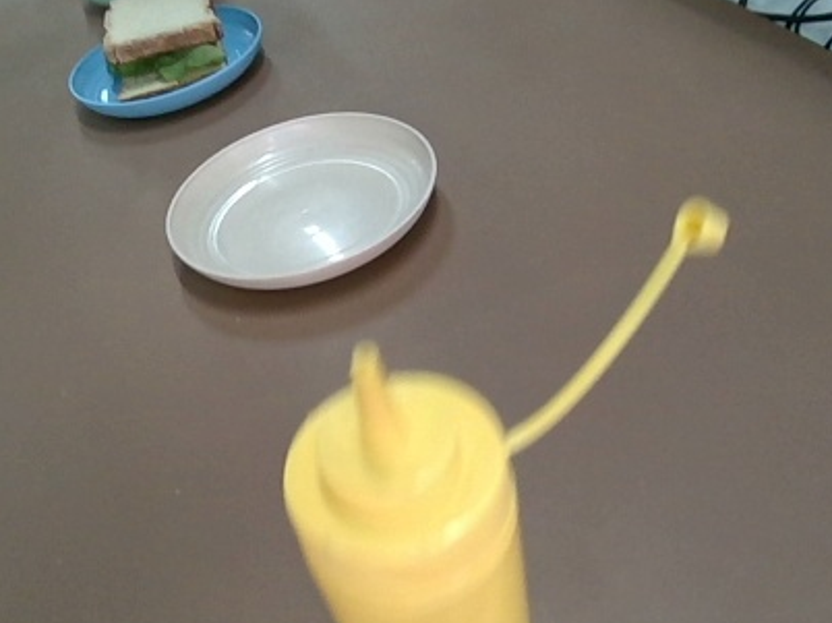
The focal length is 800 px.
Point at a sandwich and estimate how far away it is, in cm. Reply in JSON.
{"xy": [164, 34], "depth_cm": 74.4}
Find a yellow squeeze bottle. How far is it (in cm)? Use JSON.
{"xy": [410, 566], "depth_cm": 19.5}
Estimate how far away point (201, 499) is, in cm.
43.1
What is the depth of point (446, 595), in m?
0.203
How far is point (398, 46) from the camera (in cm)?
74.2
